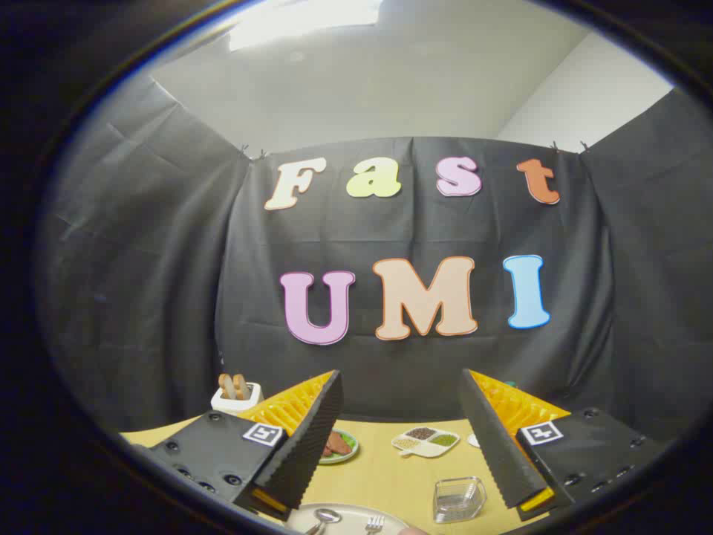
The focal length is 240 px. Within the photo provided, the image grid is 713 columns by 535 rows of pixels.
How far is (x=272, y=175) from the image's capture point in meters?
1.084

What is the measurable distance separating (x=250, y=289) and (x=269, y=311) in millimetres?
145

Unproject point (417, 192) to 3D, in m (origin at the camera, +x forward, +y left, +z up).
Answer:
(0.869, -0.219, 0.334)

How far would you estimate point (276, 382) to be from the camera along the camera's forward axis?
0.836 m

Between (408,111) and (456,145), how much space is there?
2.888 ft

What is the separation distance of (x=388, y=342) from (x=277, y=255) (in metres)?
0.569

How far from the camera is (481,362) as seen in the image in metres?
0.669

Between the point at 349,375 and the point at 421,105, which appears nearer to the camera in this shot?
the point at 349,375

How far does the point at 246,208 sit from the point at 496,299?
1151 millimetres

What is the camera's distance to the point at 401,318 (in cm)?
77.2

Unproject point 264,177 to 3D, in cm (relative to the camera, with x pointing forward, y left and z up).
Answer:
(109.6, 48.9, 51.5)

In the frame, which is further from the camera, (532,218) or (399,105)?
(399,105)

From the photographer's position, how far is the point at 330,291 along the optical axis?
0.855 metres

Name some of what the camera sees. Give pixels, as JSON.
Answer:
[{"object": "metal fork", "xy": [373, 524]}, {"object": "wire cutlery holder", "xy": [458, 497]}, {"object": "metal spoon", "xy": [326, 516]}]

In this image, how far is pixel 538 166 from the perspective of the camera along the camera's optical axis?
2.492 ft

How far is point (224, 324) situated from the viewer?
95.3 centimetres

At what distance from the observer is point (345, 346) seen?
2.619 feet

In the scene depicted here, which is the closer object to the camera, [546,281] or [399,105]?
[546,281]
